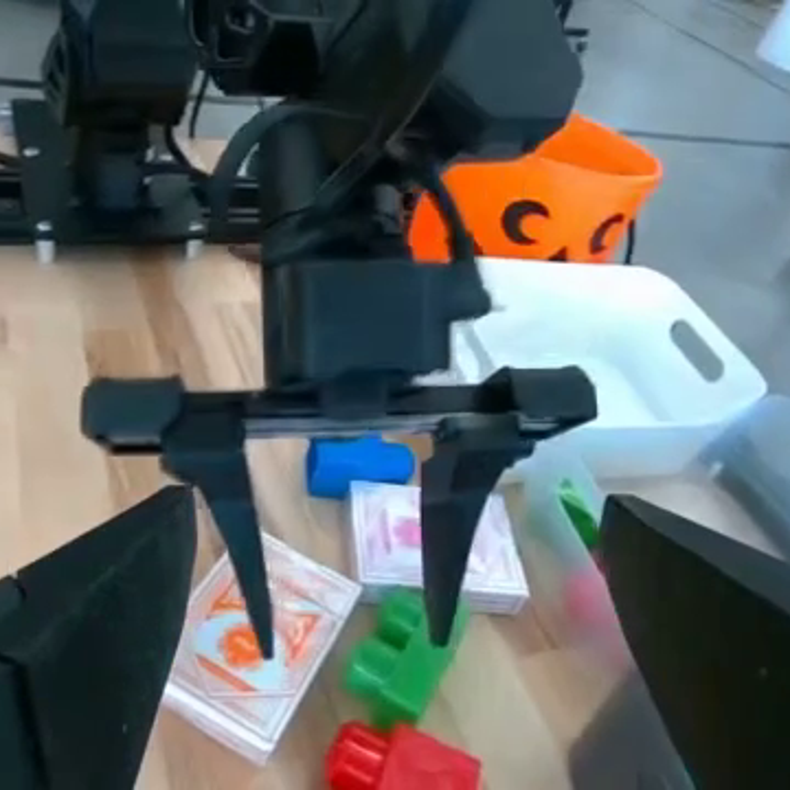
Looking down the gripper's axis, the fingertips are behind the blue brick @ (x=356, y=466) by 10 in.
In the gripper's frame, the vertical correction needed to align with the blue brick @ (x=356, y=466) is 5 in down.
